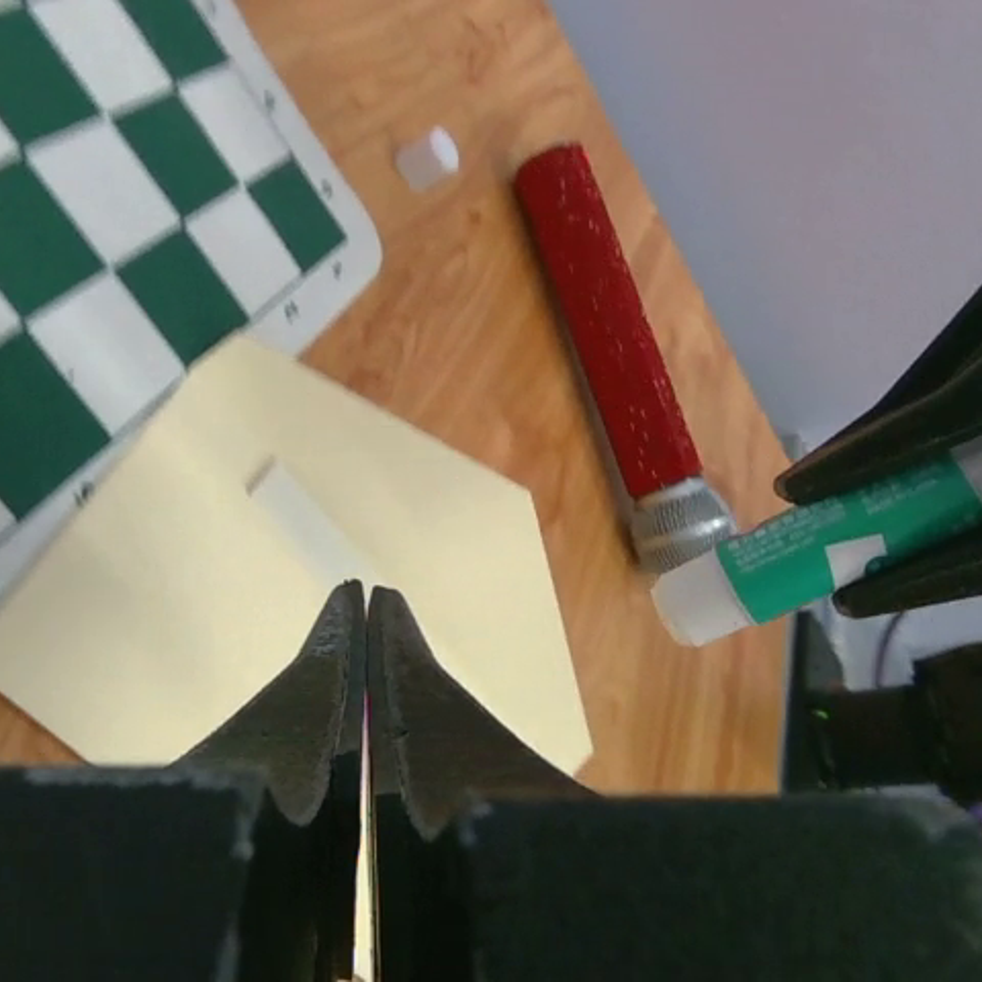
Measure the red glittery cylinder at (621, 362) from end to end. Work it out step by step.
Actual size ≈ 18.3 cm
Endpoints: (543, 151), (667, 485)
Apparent size = √((667 - 543)² + (485 - 151)²) = 356 px
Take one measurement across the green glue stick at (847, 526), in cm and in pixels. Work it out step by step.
Actual size ≈ 1.6 cm
Endpoints: (835, 498), (868, 571)
Apparent size = √((868 - 835)² + (571 - 498)²) = 80 px
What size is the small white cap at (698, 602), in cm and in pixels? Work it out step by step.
Actual size ≈ 1.7 cm
Endpoints: (680, 565), (716, 638)
Apparent size = √((716 - 680)² + (638 - 565)²) = 81 px
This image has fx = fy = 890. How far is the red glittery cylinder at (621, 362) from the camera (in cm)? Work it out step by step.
Distance from the camera = focal length × actual size / apparent size = 890 × 18.3 / 356 = 45.8 cm
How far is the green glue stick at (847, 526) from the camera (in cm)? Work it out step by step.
Distance from the camera = focal length × actual size / apparent size = 890 × 1.6 / 80 = 17.8 cm
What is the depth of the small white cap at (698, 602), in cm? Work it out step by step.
Distance from the camera = focal length × actual size / apparent size = 890 × 1.7 / 81 = 18.7 cm
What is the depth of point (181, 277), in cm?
26.8
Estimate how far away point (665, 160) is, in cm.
69.6
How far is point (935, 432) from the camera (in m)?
0.16
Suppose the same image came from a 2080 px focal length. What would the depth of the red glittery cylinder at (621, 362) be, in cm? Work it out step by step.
Distance from the camera = focal length × actual size / apparent size = 2080 × 18.3 / 356 = 106.9 cm
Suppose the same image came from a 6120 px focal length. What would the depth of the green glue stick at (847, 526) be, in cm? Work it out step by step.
Distance from the camera = focal length × actual size / apparent size = 6120 × 1.6 / 80 = 122.4 cm
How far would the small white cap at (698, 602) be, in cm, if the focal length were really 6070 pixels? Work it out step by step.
Distance from the camera = focal length × actual size / apparent size = 6070 × 1.7 / 81 = 127.4 cm
